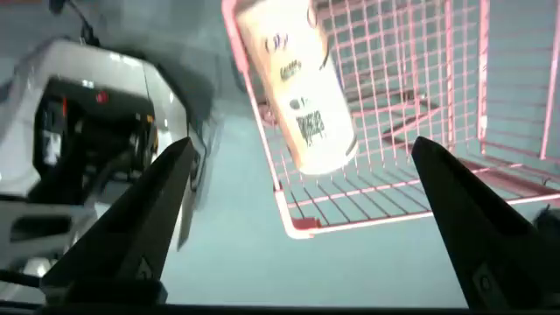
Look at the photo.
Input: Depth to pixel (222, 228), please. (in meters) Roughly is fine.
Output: about 1.2 meters
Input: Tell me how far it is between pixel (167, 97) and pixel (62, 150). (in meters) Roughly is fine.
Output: about 0.4 meters
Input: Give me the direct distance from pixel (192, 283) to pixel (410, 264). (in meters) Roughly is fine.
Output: about 1.0 meters
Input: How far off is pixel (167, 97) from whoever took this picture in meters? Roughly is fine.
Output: about 0.8 meters
